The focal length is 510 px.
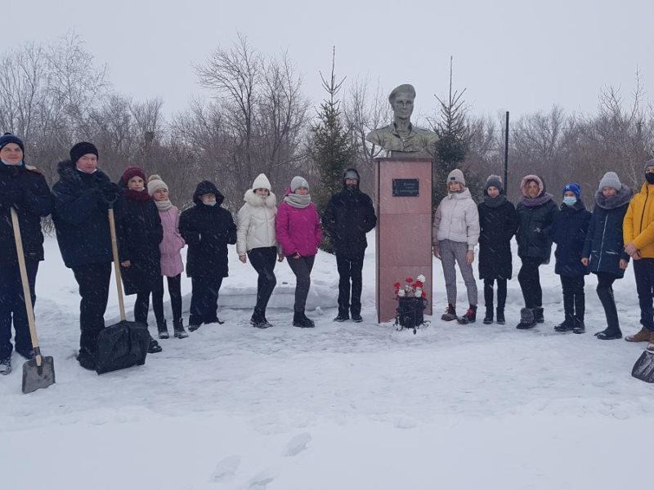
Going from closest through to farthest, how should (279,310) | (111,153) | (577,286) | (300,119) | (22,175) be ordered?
(22,175) → (577,286) → (279,310) → (111,153) → (300,119)

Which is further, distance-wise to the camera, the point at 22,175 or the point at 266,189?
the point at 266,189

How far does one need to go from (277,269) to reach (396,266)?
9.84 ft

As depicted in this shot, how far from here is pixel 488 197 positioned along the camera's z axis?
6.39 metres

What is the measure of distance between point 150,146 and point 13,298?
1283cm

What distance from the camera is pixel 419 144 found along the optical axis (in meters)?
6.70

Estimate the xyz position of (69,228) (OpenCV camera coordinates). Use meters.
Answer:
(-2.23, -0.15, 4.43)

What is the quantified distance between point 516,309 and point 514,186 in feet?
93.1

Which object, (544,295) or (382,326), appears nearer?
(382,326)

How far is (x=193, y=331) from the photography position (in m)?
6.05

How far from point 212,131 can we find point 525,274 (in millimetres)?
16556

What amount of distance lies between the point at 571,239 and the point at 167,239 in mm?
4535

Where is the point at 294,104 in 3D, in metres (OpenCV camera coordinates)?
(-1.17, -5.08, 18.48)

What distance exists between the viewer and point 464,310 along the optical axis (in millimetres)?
7328

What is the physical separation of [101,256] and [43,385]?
45.4 inches

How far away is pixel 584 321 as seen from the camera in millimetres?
6234

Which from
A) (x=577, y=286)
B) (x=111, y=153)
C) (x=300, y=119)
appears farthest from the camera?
(x=300, y=119)

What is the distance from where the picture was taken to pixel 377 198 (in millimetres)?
6586

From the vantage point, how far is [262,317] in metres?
6.40

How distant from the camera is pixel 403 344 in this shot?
18.2ft

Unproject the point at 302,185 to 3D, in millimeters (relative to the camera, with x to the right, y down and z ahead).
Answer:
(-299, -735, 6332)

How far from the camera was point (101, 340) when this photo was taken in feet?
14.5

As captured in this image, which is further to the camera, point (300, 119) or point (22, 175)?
point (300, 119)
